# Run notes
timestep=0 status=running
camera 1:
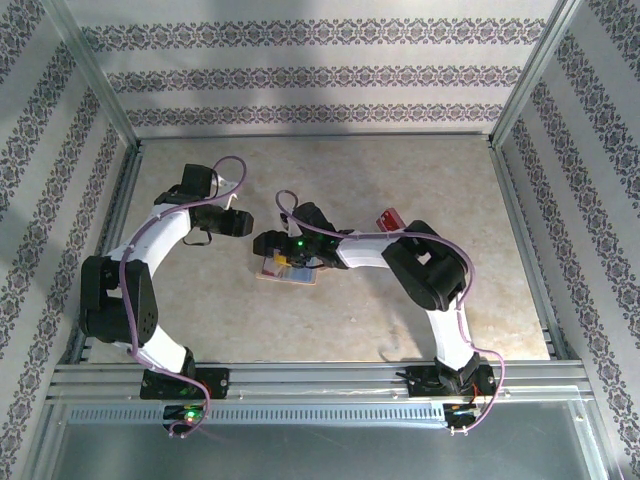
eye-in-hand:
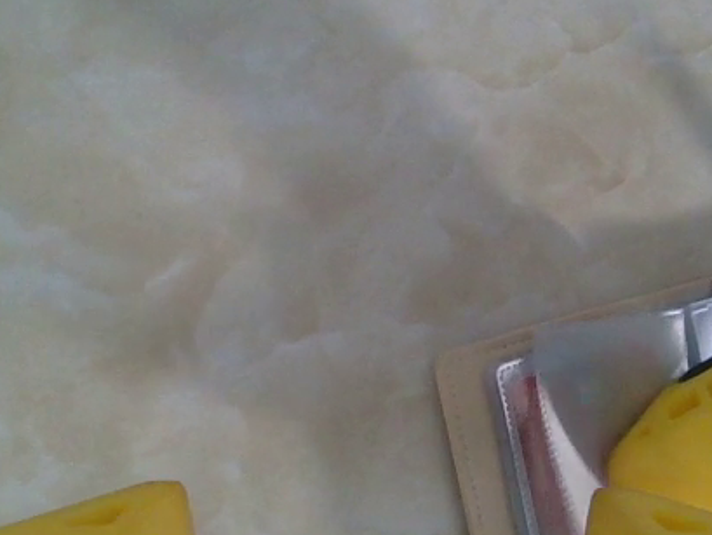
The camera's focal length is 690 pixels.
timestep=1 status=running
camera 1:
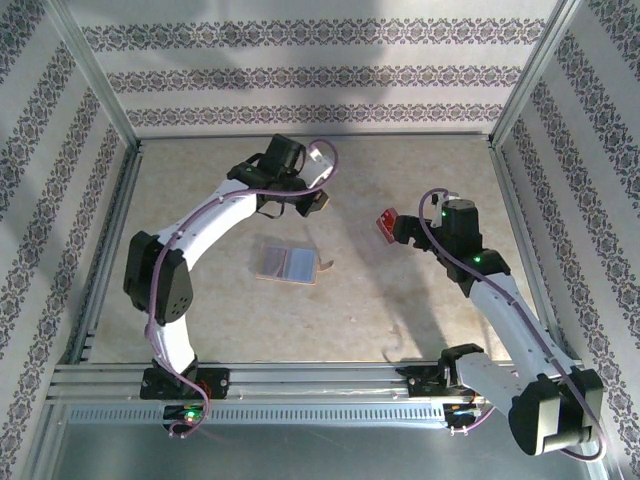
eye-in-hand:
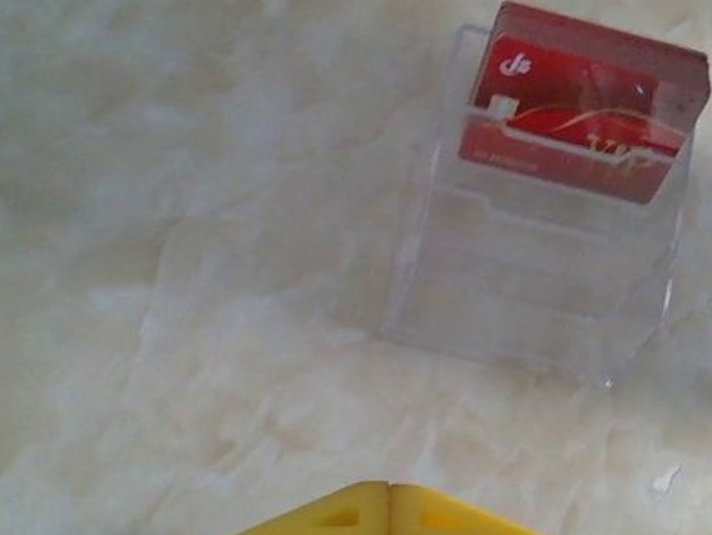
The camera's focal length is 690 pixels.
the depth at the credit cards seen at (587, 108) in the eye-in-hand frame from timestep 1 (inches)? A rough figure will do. 10 in
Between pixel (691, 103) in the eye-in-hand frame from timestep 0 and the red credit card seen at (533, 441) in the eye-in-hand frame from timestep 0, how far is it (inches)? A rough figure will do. 5 in
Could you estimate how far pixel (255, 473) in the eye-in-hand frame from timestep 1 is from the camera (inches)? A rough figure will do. 11 in
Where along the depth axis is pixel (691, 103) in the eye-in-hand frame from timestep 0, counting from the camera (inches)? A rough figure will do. 9 in
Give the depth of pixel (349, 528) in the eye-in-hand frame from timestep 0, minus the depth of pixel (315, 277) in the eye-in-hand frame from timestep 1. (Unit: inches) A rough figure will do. -4 in
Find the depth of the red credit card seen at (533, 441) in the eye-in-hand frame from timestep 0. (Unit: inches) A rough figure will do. 8 in
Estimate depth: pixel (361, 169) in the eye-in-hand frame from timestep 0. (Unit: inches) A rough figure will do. 8 in
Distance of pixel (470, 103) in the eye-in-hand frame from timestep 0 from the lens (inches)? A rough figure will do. 8 in
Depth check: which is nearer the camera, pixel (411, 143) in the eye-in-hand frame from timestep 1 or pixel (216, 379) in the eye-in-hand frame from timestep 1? pixel (216, 379) in the eye-in-hand frame from timestep 1
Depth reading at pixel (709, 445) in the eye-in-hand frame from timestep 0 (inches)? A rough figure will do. 7 in
